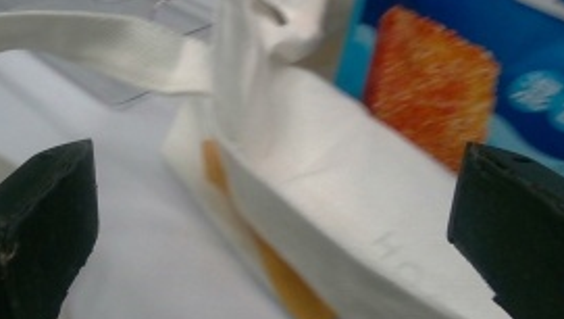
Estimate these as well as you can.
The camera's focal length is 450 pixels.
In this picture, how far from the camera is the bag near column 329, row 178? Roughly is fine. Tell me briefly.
Approximately 182 mm.
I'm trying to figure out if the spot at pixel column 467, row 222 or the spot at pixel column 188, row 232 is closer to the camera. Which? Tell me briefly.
The spot at pixel column 467, row 222, by the look of it.
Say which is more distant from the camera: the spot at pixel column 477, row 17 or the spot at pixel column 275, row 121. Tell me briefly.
That's the spot at pixel column 275, row 121.
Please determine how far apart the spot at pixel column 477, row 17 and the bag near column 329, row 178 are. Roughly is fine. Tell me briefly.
I get 87 mm.
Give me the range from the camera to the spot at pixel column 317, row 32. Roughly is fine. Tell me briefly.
257 mm from the camera.
